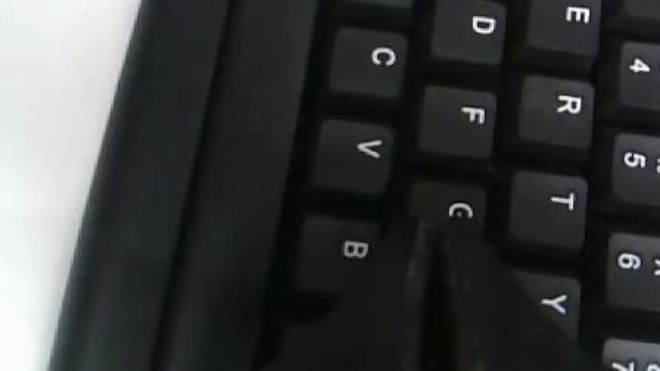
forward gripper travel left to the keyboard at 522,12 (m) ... 0.042
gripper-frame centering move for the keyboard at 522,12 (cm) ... right by 1.8 and up by 4.0
